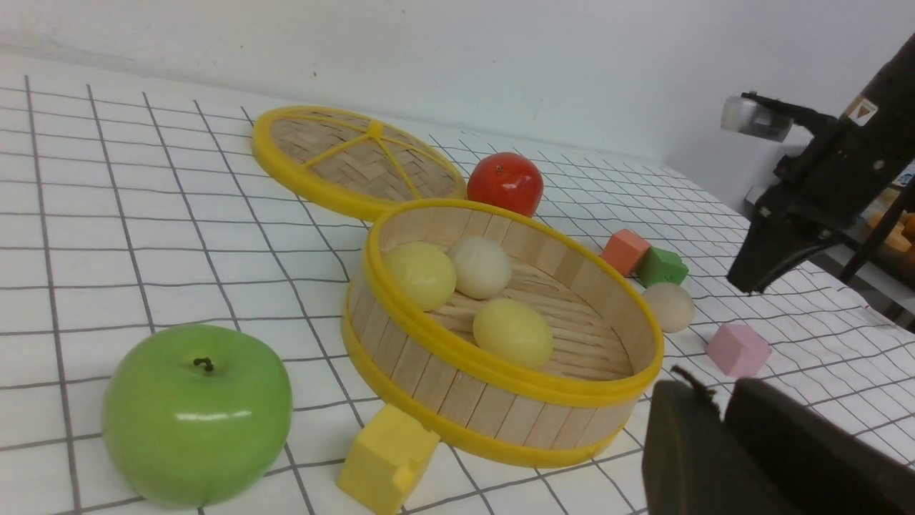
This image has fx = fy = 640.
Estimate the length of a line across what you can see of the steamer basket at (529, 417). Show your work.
Actual size ≈ 20.1 cm
Opposite edges: (366, 245), (627, 419)
Apparent size = √((627 − 366)² + (419 − 245)²) = 314 px
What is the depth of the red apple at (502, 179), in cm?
64.0
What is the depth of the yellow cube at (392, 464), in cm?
32.8
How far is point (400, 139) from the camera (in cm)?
68.6
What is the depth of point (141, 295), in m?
0.391
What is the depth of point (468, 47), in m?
0.823
